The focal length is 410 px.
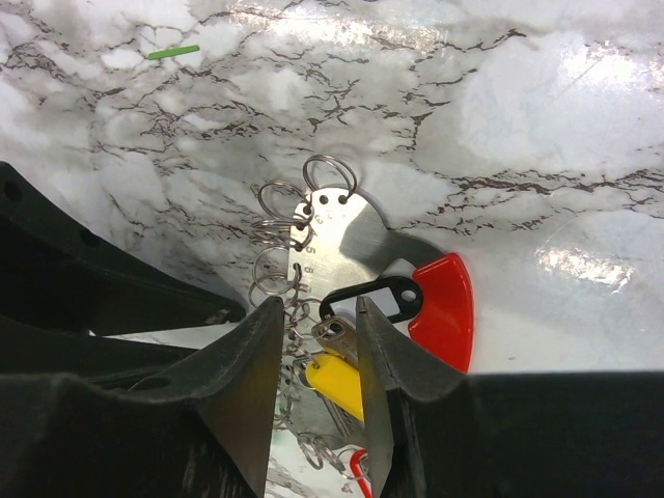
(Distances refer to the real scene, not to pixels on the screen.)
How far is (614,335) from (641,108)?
82 mm

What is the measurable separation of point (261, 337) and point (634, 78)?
0.13 metres

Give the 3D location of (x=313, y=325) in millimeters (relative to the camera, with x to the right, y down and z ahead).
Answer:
(-10, 37, 203)

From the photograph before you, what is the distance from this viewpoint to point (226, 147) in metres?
0.18

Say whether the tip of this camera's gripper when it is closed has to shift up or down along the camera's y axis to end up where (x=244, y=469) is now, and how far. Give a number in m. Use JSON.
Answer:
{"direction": "down", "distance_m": 0.027}

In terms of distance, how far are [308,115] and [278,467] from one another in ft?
0.71

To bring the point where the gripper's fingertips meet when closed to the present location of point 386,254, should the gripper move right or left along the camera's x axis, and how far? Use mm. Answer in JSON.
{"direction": "right", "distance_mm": 28}

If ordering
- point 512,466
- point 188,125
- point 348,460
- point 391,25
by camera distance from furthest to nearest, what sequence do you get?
point 348,460 > point 188,125 > point 391,25 > point 512,466

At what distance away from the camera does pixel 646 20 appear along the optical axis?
0.381ft

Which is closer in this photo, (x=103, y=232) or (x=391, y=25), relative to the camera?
(x=391, y=25)

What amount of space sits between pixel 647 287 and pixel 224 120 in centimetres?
17.7

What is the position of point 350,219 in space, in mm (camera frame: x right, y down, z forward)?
(7, -14, 174)

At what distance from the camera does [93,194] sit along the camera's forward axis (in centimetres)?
22.6

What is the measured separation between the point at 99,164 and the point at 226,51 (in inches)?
4.02

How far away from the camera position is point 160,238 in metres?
0.22

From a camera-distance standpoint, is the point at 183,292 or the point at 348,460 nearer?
the point at 183,292

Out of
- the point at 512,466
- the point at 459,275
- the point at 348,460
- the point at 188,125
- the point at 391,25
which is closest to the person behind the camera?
the point at 512,466

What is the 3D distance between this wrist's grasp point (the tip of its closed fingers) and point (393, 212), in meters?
0.05

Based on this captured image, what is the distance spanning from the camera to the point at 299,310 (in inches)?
7.97

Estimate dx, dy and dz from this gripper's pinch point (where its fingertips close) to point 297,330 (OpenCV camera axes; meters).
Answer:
(-0.013, 0.021, 0.058)

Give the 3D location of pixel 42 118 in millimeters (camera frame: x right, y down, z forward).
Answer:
(-159, -72, 219)

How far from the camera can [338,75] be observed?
0.15 meters

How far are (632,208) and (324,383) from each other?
148mm

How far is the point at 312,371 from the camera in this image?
20.2cm

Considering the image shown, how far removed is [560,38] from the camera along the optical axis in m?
0.12

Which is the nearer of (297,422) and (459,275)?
(459,275)

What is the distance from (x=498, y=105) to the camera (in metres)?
0.14
